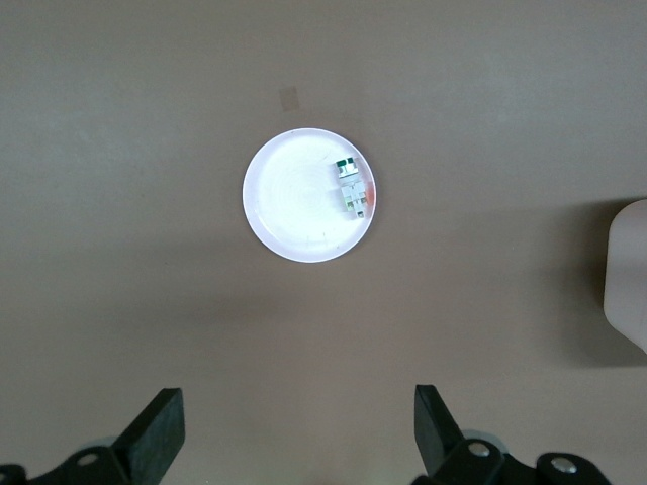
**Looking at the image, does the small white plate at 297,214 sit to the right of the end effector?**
Nope.

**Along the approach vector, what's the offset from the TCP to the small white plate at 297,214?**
It's 40.4 cm.

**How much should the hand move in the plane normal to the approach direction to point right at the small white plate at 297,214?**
You'd move 3.2 cm to the left and 7.3 cm up.

